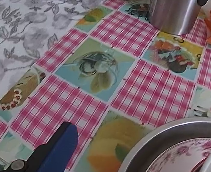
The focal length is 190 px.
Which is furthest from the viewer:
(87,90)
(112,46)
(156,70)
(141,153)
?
(112,46)

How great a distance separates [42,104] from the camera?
0.31 meters

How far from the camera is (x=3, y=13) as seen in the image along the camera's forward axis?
1.487 feet

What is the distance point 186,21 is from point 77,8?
0.909 feet

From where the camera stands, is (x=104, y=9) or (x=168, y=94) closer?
(x=168, y=94)

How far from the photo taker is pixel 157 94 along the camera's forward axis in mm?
332

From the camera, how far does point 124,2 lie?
50.2 cm

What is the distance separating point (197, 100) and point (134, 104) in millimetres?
117

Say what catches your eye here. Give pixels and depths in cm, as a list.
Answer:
- checked pink worktop [155, 85]: 34.2 cm

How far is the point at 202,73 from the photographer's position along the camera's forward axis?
358 millimetres

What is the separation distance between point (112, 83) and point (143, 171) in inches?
6.83

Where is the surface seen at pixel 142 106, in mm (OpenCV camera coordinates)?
(61, 34, 318)

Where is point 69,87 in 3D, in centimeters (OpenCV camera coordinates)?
(-6.2, 0.4, 33.3)

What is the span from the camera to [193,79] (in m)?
0.35

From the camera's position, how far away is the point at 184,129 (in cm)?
22.9

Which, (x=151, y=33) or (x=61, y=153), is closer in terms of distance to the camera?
(x=61, y=153)

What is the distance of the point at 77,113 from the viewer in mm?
307

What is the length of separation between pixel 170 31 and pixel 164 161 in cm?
31.8
